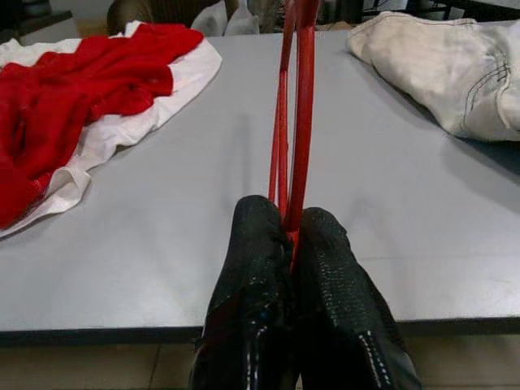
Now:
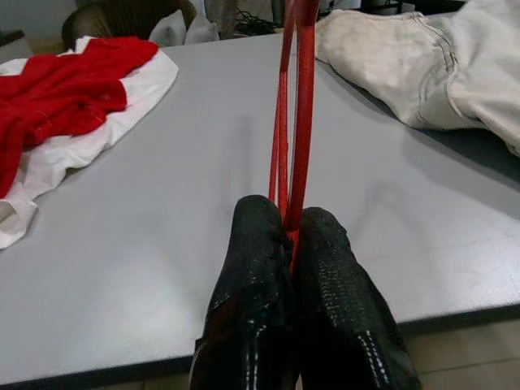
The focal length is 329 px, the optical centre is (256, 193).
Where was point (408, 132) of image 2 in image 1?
[449, 141]
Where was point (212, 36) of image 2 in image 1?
[253, 28]
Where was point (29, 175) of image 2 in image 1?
[85, 148]
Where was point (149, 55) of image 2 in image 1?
[195, 43]
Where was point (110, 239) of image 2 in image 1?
[157, 214]
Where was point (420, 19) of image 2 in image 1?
[473, 27]
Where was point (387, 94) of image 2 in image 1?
[431, 101]
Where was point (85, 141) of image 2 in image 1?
[134, 122]
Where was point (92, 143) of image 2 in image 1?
[140, 124]
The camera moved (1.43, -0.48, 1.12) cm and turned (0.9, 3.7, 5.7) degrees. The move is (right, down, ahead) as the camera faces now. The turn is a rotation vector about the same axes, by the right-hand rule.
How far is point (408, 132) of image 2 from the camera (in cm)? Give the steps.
In image 1: (449, 141)
Lens distortion: small
With the camera's turn undone = (449, 141) rotated by (-0.9, -3.7, -5.7) degrees = (415, 131)
Disparity in x = 415 - 408 = 7 px, too small to triangulate
Estimated depth: about 31.0 cm
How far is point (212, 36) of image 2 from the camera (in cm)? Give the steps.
In image 1: (253, 28)
Lens distortion: small
With the camera's turn undone = (253, 28) rotated by (-0.9, -3.7, -5.7) degrees = (216, 36)
Disparity in x = 216 - 212 = 4 px, too small to triangulate
Estimated depth: about 123.7 cm
